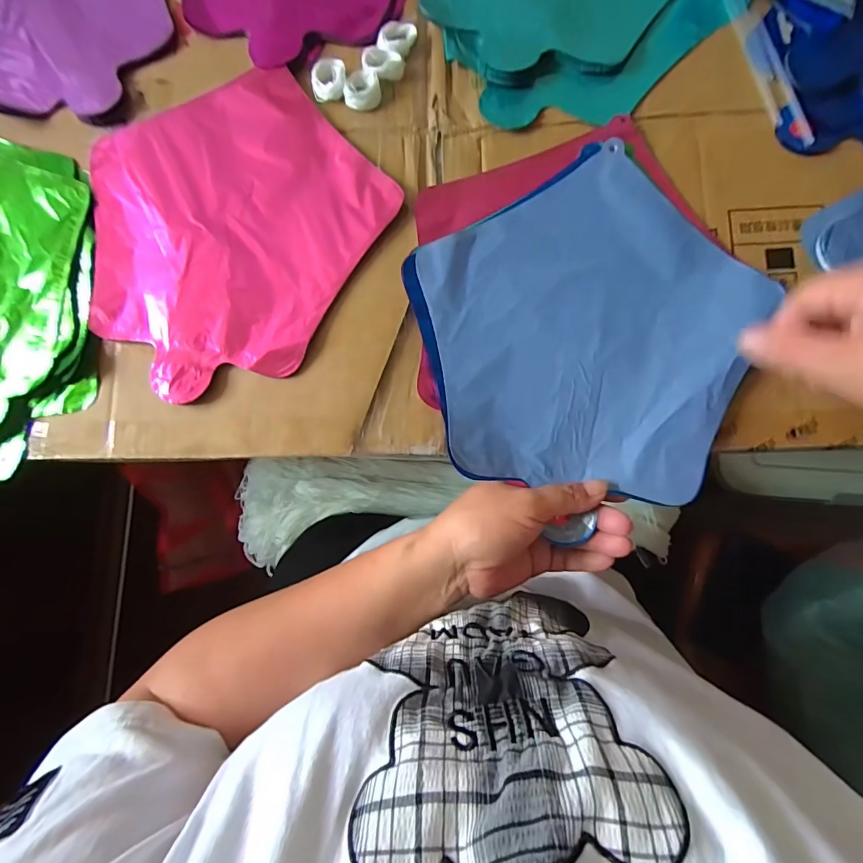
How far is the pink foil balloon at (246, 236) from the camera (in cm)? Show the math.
Endpoints: (259, 69), (259, 374)
Physical size ≈ 23.3 cm
Apparent size = 374 - 69 = 305 px
Focal length ≈ 430 px
Depth = focal length · physical size / apparent size = 430 · 23.3 / 305 = 32.8 cm
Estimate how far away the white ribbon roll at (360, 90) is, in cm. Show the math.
Endpoints: (362, 68), (362, 111)
Physical size ≈ 3.4 cm
Apparent size = 111 - 68 = 43 px
Depth = focal length · physical size / apparent size = 430 · 3.4 / 43 = 34.0 cm
